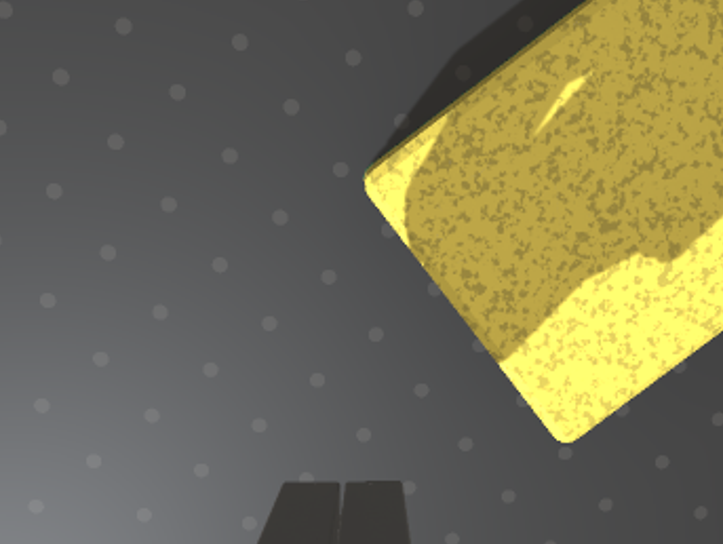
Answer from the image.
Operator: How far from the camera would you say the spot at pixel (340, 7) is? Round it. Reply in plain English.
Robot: Looking through the camera, the spot at pixel (340, 7) is about 17 cm away.
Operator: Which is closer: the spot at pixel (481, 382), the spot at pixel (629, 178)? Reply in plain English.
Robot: Between the spot at pixel (629, 178) and the spot at pixel (481, 382), the nearer to the camera turns out to be the spot at pixel (629, 178).
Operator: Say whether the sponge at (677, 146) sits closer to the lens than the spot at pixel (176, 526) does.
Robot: yes
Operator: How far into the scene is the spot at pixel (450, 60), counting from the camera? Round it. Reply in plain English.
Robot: The photo places the spot at pixel (450, 60) at a depth of 17 cm.
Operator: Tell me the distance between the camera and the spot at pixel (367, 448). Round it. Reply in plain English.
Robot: Along the camera's viewing axis, the spot at pixel (367, 448) is 19 cm out.
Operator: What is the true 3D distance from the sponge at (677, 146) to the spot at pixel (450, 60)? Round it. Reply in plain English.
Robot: Straight-line distance, the sponge at (677, 146) to the spot at pixel (450, 60): 5 cm.
